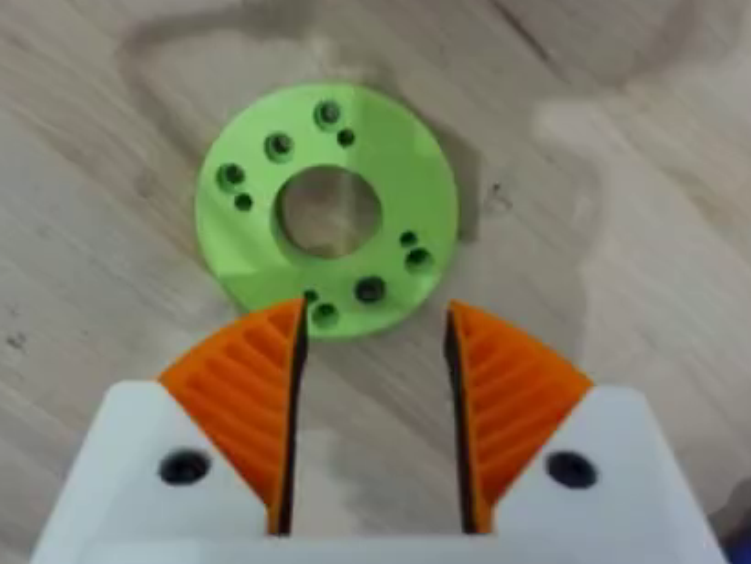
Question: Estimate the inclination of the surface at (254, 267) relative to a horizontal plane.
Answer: approximately 1 degree

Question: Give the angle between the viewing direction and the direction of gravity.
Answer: approximately 21 degrees

